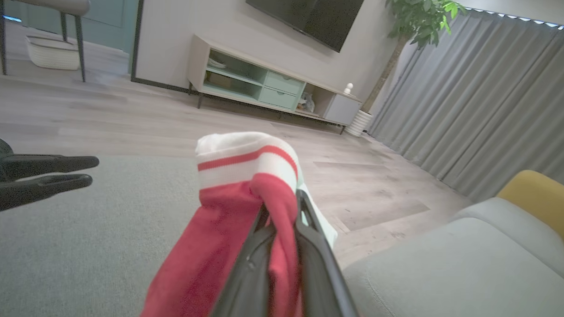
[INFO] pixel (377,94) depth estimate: 3.1 meters
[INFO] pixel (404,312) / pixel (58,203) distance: 0.6 meters
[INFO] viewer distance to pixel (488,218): 1.2 meters
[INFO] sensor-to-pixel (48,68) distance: 1.6 meters
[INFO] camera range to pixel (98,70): 1.9 meters
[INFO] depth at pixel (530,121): 2.4 meters
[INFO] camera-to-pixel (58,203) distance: 0.3 meters
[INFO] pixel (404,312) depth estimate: 0.4 meters
